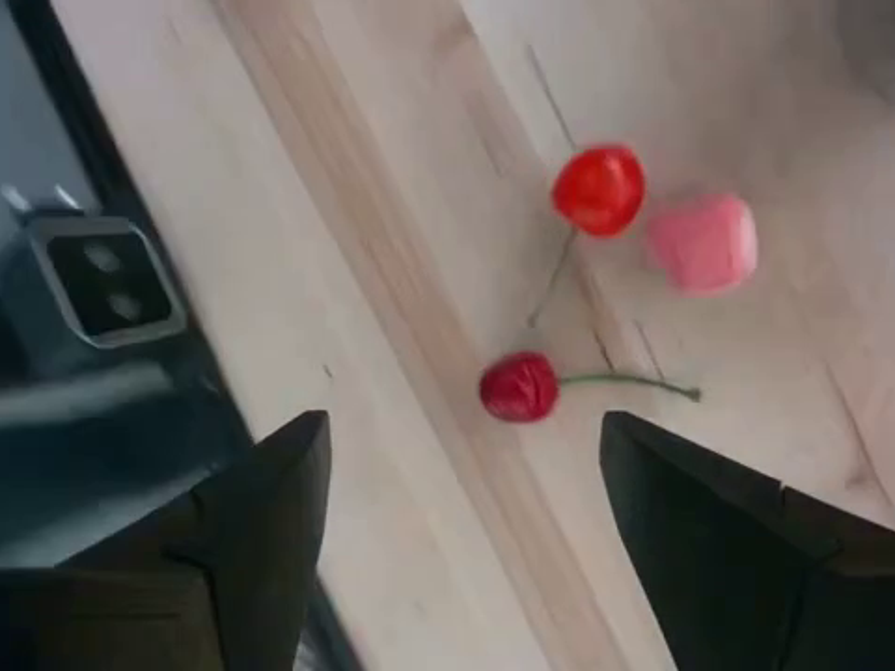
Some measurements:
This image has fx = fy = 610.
Left of the end effector or right of it, where's the red cherry at pixel <599, 187>? Tell me briefly.
Right, as far as I can tell.
Compute the distance along the gripper's forward axis from the finger tips to the red cherry at pixel <599, 187>. Tell me briefly.
Estimated 7.1 centimetres.
To line the tool tip up with the red cherry at pixel <599, 187>, do you move up or down in the image? Answer in a sentence.
Go up.
